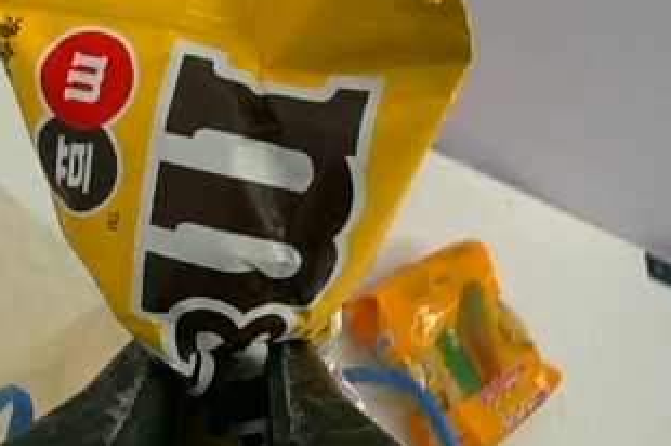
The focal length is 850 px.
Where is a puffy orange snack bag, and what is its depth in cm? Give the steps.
Pixel: (438, 323)
Opposite edges: (400, 270), (526, 416)
Size in pixels = √((526 − 400)² + (416 − 270)²) = 193 px
Real size ≈ 14.6 cm
Depth = focal length × real size / size in pixels = 850 × 14.6 / 193 = 64.3 cm
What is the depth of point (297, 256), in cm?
10.8
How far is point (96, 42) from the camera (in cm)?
10.8
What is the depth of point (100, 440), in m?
0.097
